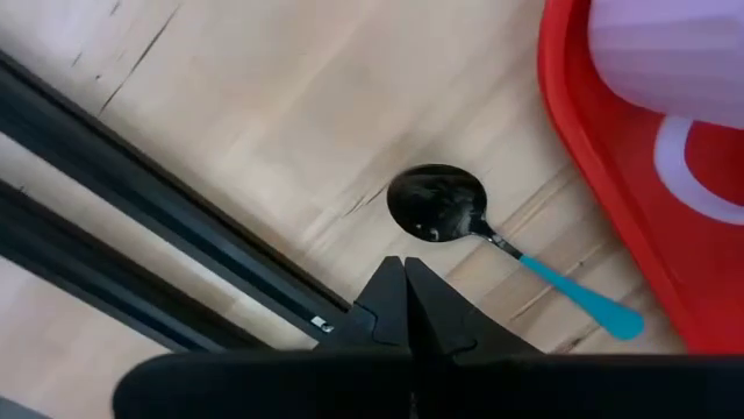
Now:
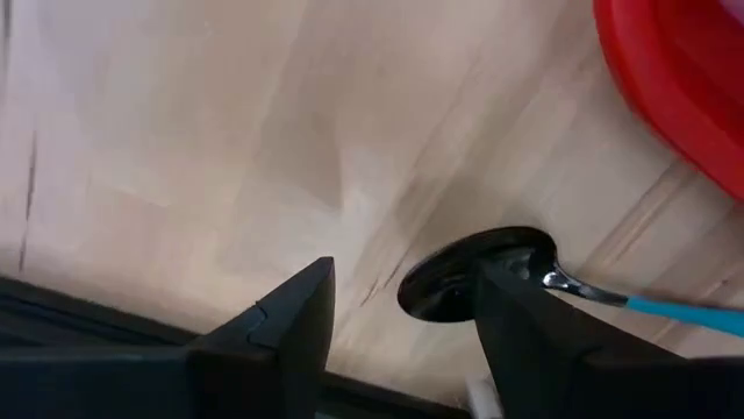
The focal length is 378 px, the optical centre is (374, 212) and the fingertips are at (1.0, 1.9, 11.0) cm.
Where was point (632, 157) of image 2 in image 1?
[544, 154]
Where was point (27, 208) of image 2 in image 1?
[133, 68]
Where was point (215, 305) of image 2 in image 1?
[237, 185]
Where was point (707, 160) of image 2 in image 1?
[587, 169]
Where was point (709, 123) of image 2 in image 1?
[588, 143]
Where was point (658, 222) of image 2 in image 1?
[549, 207]
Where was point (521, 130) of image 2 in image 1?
[484, 116]
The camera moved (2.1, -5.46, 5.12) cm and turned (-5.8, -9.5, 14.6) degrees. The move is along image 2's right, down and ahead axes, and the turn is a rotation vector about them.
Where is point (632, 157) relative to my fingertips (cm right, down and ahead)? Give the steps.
Same point in image 1: (544, 154)
Lens distortion: small
With the camera's turn undone = (544, 154) rotated by (5.8, 9.5, -14.6) degrees = (603, 52)
Parallax in y = 52 - 157 = -105 px
Pixels from centre = 52 - 212 = -160 px
Depth = (focal length * move down - pixels from centre * move ahead) / parallax = (378 * (-5.46) - (-160) * 5.12) / (-105) = (-2063.88 - (-819.2)) / (-105) = -1244.68 / (-105) = 11.9 cm
Right of the camera = (x - centre x) * depth / focal length = (632 - 374) * 11.9 / 378 = 8.1 cm
Down from the camera = (y - centre y) * depth / focal length = (157 - 212) * 11.9 / 378 = -1.7 cm
Offset = (right, down, depth) - fingertips = (8.1, -1.7, 11.9) - (1.0, 1.9, 11.0) = (7.1, -3.6, 0.9) cm
Is that point where the fingertips would close? no
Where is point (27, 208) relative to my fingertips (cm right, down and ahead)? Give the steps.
Same point in image 1: (133, 68)
Lens distortion: small
With the camera's turn undone = (133, 68) rotated by (5.8, 9.5, -14.6) degrees = (176, 94)
Parallax in x = 176 - 27 = 149 px
Pixels from centre = 176 - 374 = -198 px
Depth = (focal length * move right - pixels from centre * move ahead) / parallax = (378 * 2.1 - (-198) * 5.12) / 149 = (793.8 - (-1013.76)) / 149 = 1807.56 / 149 = 12.1 cm
Right of the camera ~ -11.3 cm
Down from the camera ~ -0.1 cm
Offset = (right, down, depth) - fingertips = (-11.3, -0.1, 12.1) - (1.0, 1.9, 11.0) = (-12.3, -2.0, 1.1) cm
Is that point where the fingertips would close? no
